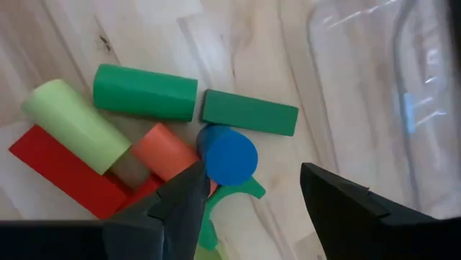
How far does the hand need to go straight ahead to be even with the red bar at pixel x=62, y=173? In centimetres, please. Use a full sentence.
The along-axis distance from the fingertips to the red bar at pixel x=62, y=173 works out to 3.6 cm.
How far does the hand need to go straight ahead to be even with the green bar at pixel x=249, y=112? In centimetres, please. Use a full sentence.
The along-axis distance from the fingertips to the green bar at pixel x=249, y=112 works out to 7.4 cm.
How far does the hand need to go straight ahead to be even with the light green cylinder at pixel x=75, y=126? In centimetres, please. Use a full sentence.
The along-axis distance from the fingertips to the light green cylinder at pixel x=75, y=126 works out to 3.5 cm.
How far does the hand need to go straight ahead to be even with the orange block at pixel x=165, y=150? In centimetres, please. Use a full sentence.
The along-axis distance from the fingertips to the orange block at pixel x=165, y=150 works out to 4.2 cm.
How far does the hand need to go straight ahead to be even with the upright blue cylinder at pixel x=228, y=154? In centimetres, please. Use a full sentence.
The along-axis distance from the fingertips to the upright blue cylinder at pixel x=228, y=154 works out to 1.9 cm.
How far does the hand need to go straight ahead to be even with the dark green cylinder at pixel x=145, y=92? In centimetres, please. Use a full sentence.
The along-axis distance from the fingertips to the dark green cylinder at pixel x=145, y=92 works out to 4.7 cm.
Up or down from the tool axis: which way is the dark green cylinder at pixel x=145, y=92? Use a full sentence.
In the gripper frame, the vertical direction toward the dark green cylinder at pixel x=145, y=92 is up.
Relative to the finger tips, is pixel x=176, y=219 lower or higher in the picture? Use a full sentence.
Pixel x=176, y=219 is lower in the picture.
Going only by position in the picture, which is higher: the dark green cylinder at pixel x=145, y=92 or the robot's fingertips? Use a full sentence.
In the picture, the dark green cylinder at pixel x=145, y=92 appears higher than the robot's fingertips.
